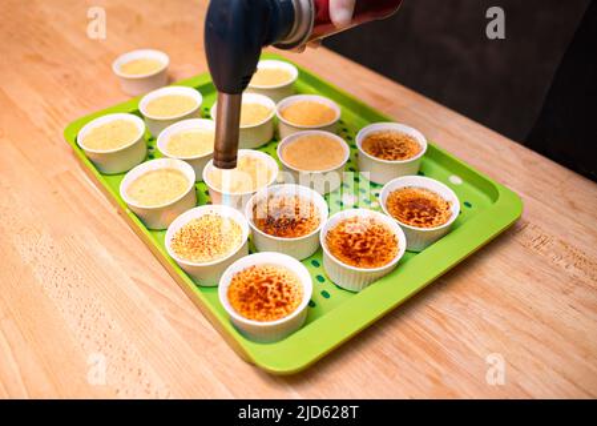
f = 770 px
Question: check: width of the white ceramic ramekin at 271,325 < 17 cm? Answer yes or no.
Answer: Yes

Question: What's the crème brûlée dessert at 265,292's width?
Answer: 7.1 cm or so.

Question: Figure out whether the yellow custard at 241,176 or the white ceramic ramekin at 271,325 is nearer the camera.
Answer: The white ceramic ramekin, I think.

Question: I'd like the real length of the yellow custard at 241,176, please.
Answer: That's around 7.0 cm.

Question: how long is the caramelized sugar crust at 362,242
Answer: I make the caramelized sugar crust at 362,242 about 7.4 cm.

